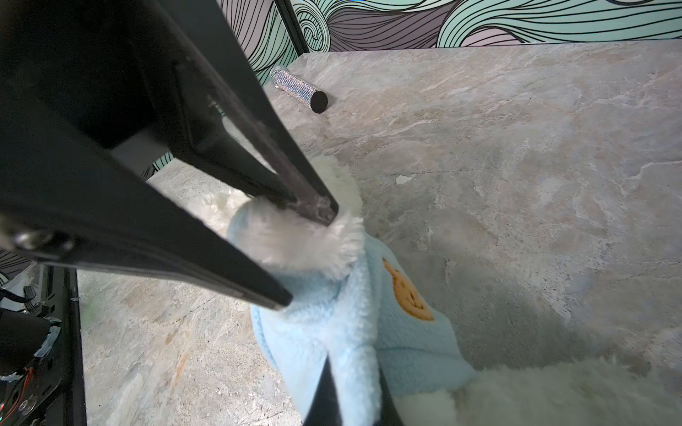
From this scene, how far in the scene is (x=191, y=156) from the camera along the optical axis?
3.78 inches

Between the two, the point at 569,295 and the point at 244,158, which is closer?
the point at 244,158

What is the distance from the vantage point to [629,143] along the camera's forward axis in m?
0.23

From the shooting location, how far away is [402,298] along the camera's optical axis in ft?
0.38

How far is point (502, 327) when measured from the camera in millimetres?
178

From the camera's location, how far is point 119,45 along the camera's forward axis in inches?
2.64

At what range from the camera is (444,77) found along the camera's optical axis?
0.40m

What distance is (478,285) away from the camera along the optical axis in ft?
0.66

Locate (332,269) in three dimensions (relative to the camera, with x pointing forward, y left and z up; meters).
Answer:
(0.080, 0.006, -0.019)

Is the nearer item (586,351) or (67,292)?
(586,351)

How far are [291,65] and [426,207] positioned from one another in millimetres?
643

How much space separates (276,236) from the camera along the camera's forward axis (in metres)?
0.08

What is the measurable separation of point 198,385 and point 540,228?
1.128ft

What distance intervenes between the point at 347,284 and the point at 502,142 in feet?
0.94

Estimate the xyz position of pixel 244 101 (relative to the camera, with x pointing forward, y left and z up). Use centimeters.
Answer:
(6.4, 2.8, 2.7)

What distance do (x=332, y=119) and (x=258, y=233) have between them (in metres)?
0.39

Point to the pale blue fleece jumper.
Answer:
(413, 350)

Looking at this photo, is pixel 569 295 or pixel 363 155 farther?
pixel 363 155
